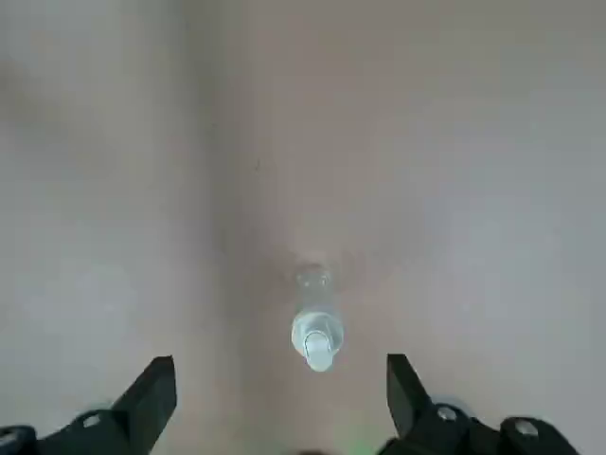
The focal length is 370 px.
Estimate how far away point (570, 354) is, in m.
0.654
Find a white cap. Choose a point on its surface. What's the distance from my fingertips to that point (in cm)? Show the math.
Where the fingertips would meet: pixel (284, 357), depth ≈ 15.6 cm
White cap: pixel (318, 353), depth ≈ 39.6 cm
Ahead = object depth - fingertip depth = 39.6 - 15.6 = 24.0 cm
Right of the fingertips ≈ 2.4 cm
Down from the fingertips ≈ 7.9 cm
Distance = √(ahead² + right² + down²) = √(24.0² + 2.4² + 7.9²) = 25.4 cm
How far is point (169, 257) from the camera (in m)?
0.642
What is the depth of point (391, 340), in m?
0.658
